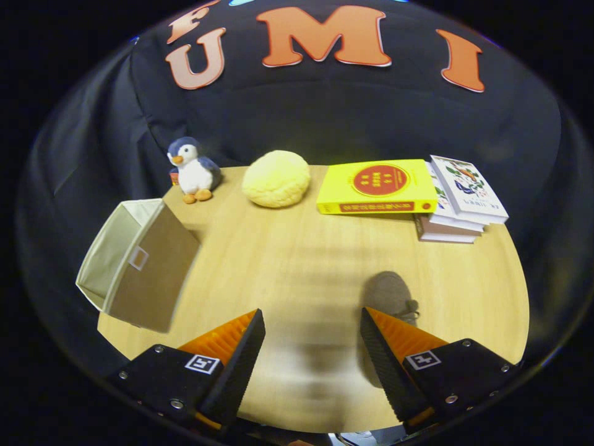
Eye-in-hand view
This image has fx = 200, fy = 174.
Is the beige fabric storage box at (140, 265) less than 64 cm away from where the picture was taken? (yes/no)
yes

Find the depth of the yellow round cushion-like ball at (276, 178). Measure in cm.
~42.9 cm

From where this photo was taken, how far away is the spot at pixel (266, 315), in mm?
~320 mm

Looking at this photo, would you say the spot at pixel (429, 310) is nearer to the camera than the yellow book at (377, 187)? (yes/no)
yes

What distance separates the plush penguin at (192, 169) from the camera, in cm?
~51.6 cm

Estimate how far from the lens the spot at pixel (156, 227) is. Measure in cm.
~31.2 cm

